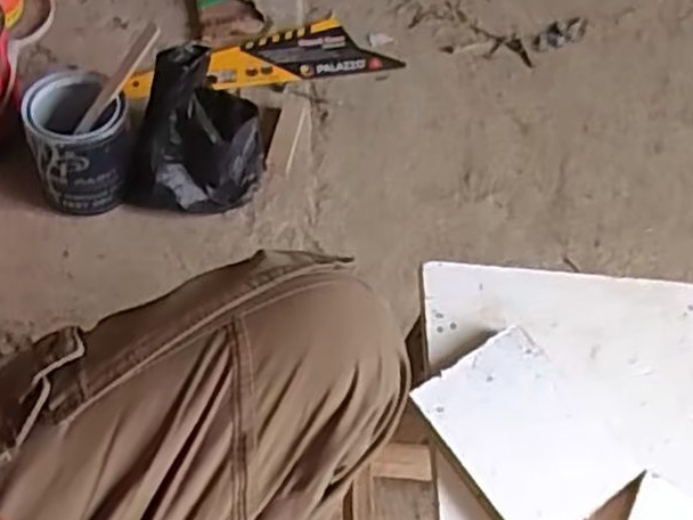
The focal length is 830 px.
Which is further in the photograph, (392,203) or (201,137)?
(392,203)

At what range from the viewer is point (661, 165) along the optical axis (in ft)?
3.47

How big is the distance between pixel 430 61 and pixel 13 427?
33.51 inches

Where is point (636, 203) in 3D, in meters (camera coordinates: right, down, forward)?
(0.342, -0.071, 1.016)

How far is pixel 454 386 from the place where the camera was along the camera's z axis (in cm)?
57.6

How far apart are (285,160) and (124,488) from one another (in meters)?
0.62

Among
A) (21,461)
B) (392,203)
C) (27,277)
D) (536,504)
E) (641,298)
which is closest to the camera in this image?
(21,461)

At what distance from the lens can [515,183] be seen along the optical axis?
3.321 feet

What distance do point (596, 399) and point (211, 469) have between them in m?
0.31

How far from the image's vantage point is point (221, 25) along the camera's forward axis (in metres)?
1.07

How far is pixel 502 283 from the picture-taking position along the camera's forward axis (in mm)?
640

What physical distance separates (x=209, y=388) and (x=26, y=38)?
0.79 m

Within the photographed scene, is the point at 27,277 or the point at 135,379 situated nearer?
the point at 135,379

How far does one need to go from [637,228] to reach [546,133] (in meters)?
0.17

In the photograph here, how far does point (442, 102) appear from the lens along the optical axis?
1076 mm

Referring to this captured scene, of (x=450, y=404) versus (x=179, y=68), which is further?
(x=179, y=68)

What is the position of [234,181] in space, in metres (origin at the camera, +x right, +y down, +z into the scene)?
(-0.127, -0.088, 0.904)

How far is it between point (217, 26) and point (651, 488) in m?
0.78

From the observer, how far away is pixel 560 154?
1.04 metres

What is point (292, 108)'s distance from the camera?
1036 millimetres

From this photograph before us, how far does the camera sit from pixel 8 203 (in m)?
0.91

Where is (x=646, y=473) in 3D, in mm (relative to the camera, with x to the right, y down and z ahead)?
(191, 135, 568)

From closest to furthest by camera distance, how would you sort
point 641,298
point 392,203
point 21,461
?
point 21,461, point 641,298, point 392,203
